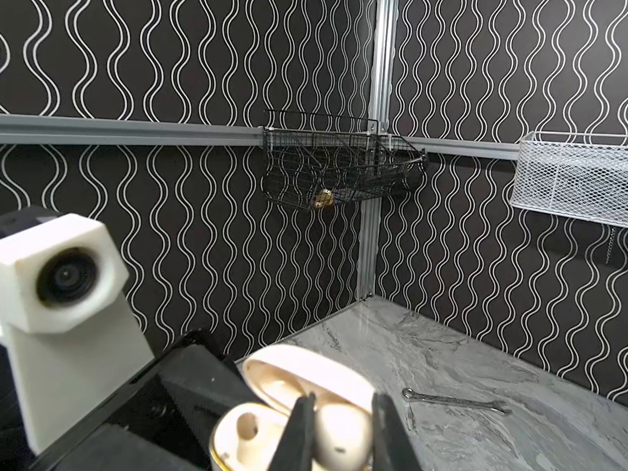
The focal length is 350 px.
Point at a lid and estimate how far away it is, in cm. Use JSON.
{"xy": [286, 373], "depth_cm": 11.1}
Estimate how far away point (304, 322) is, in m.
0.854
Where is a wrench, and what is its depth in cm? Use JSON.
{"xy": [409, 394], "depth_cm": 58.9}
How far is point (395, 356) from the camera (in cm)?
68.9
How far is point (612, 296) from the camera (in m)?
0.628
